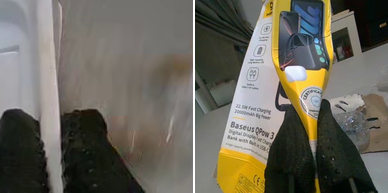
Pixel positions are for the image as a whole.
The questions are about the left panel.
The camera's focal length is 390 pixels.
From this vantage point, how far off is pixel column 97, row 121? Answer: 3.5 inches
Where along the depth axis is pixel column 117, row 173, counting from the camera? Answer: 2.8 inches
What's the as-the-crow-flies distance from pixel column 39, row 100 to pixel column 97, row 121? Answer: 0.7 inches
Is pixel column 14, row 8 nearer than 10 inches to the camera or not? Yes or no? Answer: Yes
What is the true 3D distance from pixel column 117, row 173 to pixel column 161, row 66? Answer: 11.1 inches
